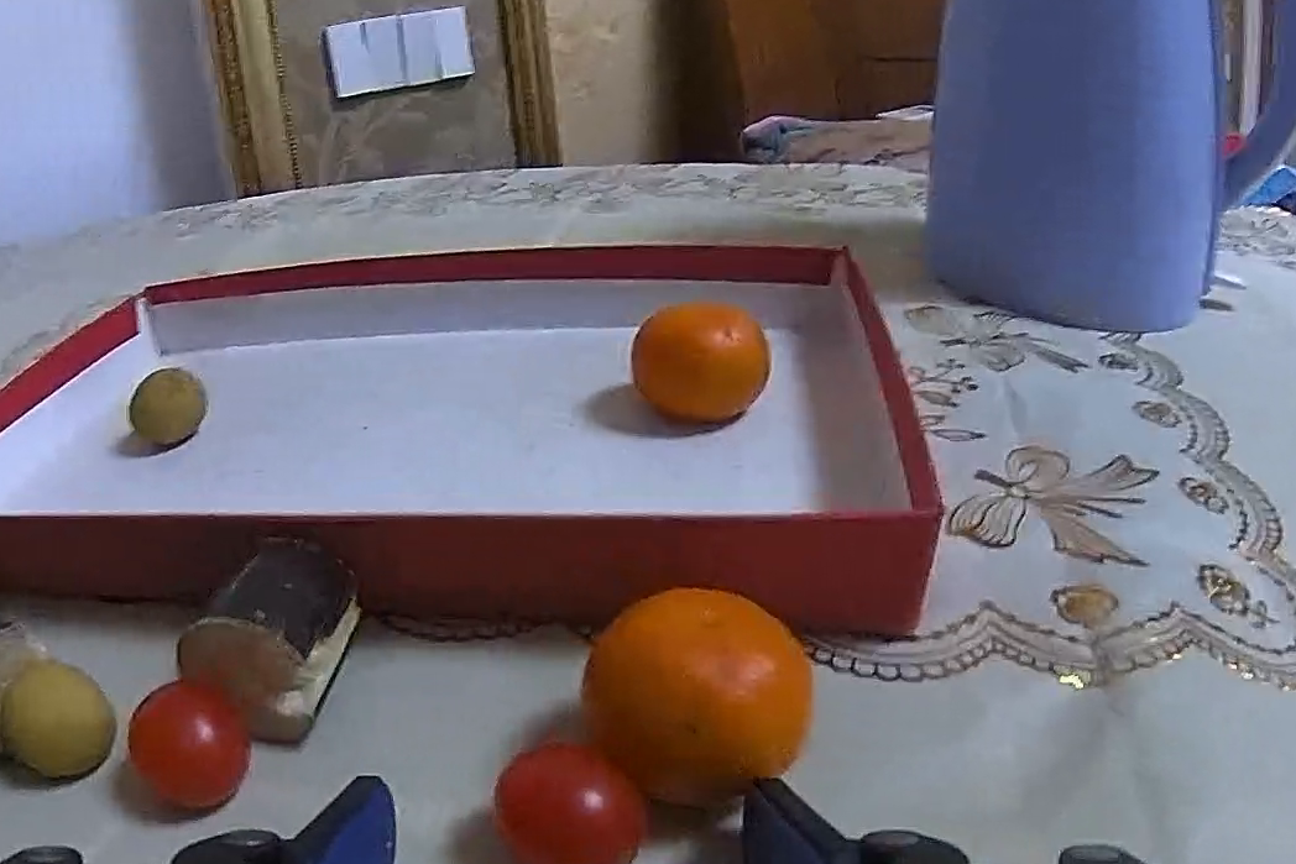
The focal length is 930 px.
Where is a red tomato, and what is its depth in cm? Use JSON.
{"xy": [569, 811], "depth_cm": 15.0}
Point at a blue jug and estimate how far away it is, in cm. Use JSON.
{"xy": [1085, 174], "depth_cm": 32.3}
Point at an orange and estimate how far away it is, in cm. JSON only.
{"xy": [693, 687], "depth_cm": 15.8}
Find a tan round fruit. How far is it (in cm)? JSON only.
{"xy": [61, 727], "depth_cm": 18.3}
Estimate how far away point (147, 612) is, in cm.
23.8
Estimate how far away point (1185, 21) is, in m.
0.278
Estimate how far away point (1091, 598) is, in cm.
20.6
